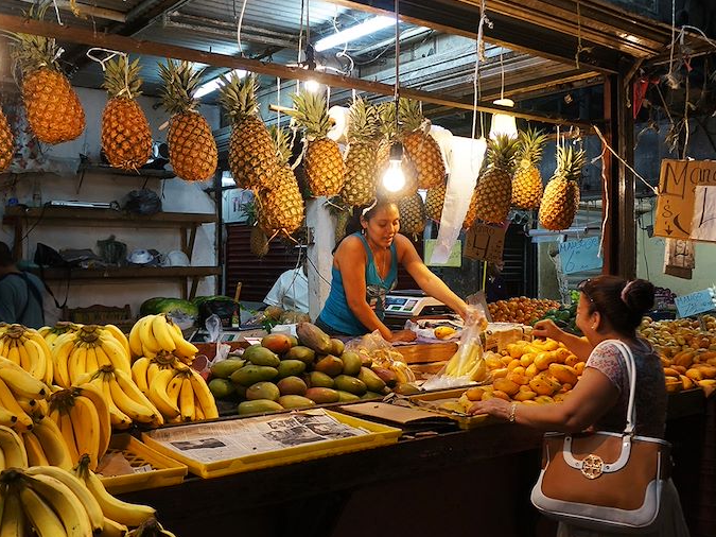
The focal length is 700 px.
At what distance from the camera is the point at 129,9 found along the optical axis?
221 inches

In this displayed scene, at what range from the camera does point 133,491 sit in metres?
2.21

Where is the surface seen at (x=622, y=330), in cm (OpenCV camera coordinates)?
(118, 28, 315)

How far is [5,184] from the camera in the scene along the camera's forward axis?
8.08 metres

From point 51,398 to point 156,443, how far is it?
43 cm

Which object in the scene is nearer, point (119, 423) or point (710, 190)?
point (119, 423)

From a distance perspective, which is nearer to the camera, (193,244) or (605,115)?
(605,115)

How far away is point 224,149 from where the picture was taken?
9.42 m

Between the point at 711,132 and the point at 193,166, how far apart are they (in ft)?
23.3

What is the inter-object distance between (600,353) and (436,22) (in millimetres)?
2411

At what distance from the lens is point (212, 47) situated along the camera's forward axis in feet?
23.8

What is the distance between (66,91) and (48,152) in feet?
16.3

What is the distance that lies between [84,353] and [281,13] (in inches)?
166

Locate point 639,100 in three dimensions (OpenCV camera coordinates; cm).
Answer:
(229, -137, 572)

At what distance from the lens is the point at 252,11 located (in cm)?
610

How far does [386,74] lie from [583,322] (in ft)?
16.1

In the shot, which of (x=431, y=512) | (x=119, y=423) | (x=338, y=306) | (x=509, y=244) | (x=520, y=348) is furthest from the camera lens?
(x=509, y=244)

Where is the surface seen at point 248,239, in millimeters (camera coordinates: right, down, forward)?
(-1785, -476, 11328)

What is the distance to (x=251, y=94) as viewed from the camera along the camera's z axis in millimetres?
4313

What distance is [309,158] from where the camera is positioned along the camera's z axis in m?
4.65

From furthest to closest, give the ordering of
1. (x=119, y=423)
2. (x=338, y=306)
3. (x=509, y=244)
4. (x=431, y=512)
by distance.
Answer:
(x=509, y=244) → (x=338, y=306) → (x=431, y=512) → (x=119, y=423)

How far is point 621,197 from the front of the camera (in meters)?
5.83
